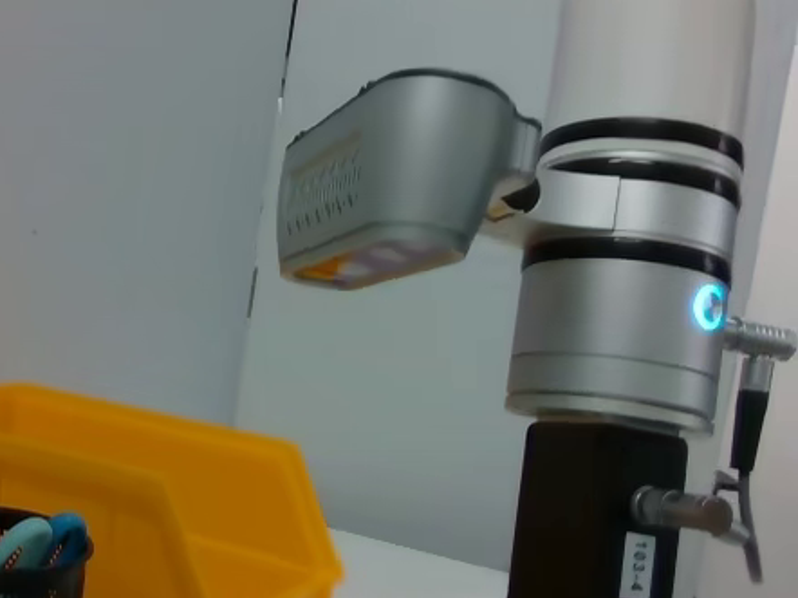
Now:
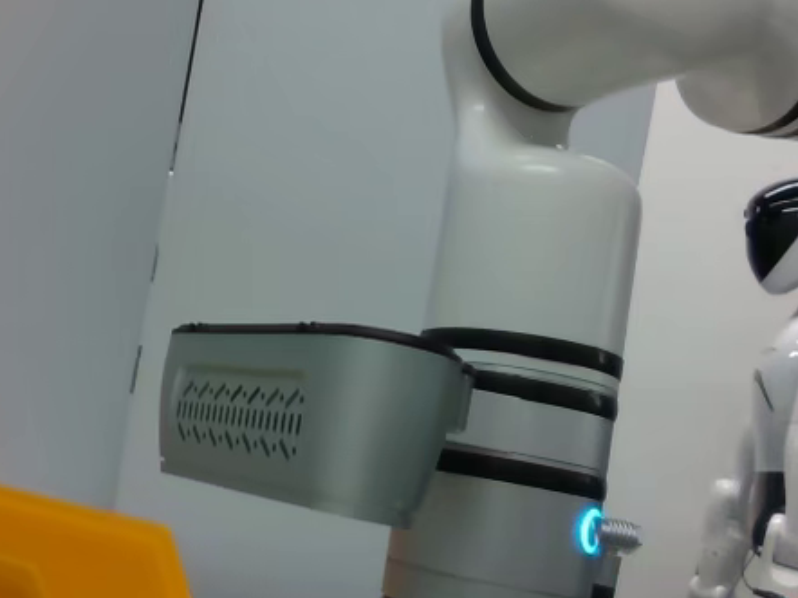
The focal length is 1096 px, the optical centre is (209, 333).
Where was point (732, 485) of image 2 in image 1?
out of view
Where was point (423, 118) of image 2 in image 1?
[554, 11]
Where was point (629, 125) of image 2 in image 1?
[782, 7]
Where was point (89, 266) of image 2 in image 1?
[203, 184]
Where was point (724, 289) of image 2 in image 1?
out of view
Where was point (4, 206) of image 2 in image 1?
[117, 122]
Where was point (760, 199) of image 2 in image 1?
out of view
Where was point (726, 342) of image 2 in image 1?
out of view
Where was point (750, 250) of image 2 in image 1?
out of view
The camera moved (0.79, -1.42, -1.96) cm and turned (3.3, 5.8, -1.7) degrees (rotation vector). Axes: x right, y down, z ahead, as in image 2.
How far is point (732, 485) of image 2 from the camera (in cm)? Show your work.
Match in image 1: out of view, so can't triangulate
Depth ≈ 219.6 cm
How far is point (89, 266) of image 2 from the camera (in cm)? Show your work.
Match in image 1: (203, 184)
Lens distortion: small
Without the rotation = (203, 184) rotated by (-3.3, -5.8, 1.7) degrees = (95, 246)
Disparity in y = 246 - 266 = -20 px
Pixels from centre = 246 - 333 = -87 px
Depth = (focal length · move down - pixels from centre · move ahead) / disparity = (1096 · (-1.42) - (-87) · (-1.96)) / (-20) = (-1556.32 - 170.52) / (-20) = -1726.84 / (-20) = 86.3 cm
